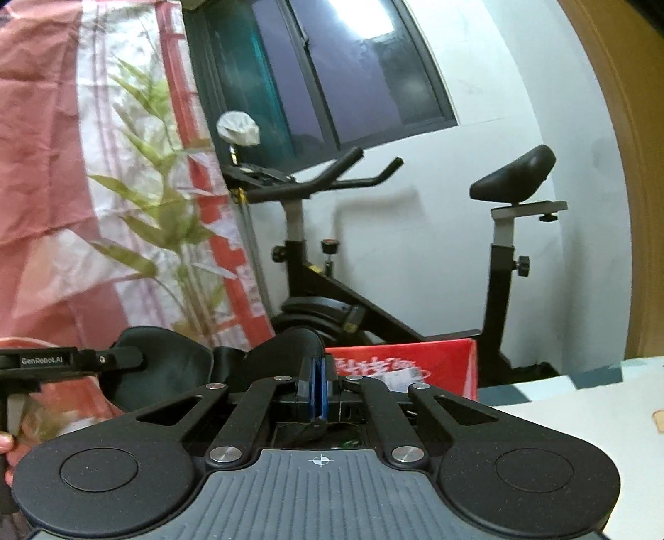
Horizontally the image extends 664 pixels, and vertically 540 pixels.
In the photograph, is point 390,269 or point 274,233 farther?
point 274,233

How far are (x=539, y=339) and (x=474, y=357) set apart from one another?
869 millimetres

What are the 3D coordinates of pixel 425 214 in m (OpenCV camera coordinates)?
(0.355, -0.247, 0.966)

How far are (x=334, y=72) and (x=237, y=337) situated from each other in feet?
3.609

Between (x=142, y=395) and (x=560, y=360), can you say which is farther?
(x=560, y=360)

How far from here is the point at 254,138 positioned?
3.936 feet

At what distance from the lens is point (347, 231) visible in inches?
44.14

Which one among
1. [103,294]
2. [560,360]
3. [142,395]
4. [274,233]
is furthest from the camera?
[274,233]

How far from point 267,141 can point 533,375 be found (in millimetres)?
1492

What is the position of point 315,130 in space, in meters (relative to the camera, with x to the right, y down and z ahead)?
(-0.016, -0.681, 1.205)

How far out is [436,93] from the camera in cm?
91.6

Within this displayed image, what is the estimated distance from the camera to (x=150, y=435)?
0.061m

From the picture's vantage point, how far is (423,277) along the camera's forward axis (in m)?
1.036

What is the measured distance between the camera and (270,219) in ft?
4.064

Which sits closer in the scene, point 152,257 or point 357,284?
point 152,257

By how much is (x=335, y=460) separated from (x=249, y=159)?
1.434m

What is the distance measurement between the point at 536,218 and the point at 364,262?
0.639 m

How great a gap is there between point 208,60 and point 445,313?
5.675ft

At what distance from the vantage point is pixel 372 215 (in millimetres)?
1057

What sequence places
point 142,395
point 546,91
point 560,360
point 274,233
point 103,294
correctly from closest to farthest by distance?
point 142,395 → point 103,294 → point 546,91 → point 560,360 → point 274,233

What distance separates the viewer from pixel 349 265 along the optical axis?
1.159 metres

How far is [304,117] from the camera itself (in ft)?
3.979

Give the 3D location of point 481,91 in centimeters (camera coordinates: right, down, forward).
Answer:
(51.8, -62.9, 73.7)
